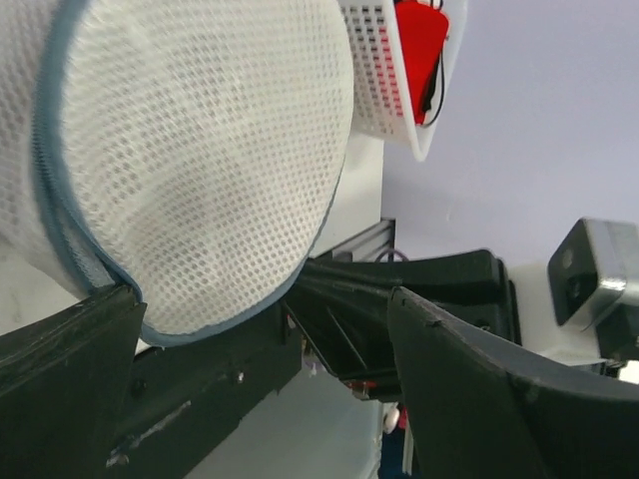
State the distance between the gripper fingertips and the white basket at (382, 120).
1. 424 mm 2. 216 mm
1.
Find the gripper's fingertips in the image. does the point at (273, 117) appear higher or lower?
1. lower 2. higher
2.
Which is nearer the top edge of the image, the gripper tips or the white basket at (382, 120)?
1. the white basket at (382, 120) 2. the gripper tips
1.
